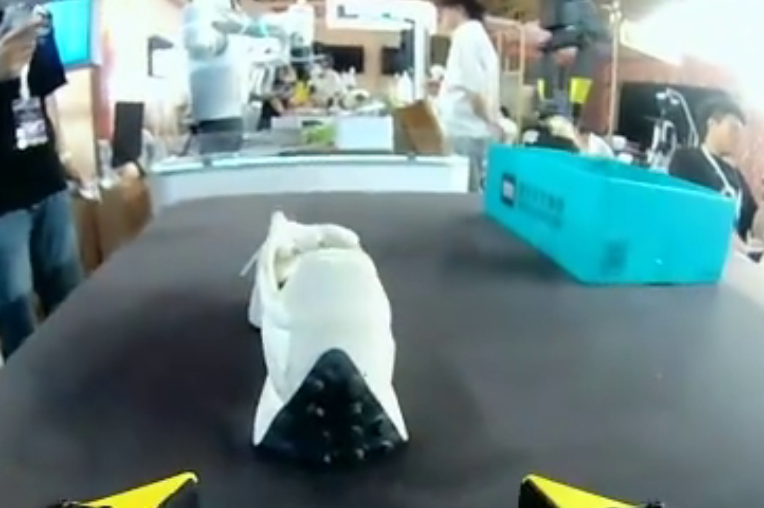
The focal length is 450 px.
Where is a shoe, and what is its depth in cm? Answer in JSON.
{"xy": [324, 324], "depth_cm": 21.6}
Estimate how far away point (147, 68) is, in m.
4.060
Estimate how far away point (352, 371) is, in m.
0.217
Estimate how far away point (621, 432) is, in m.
0.270
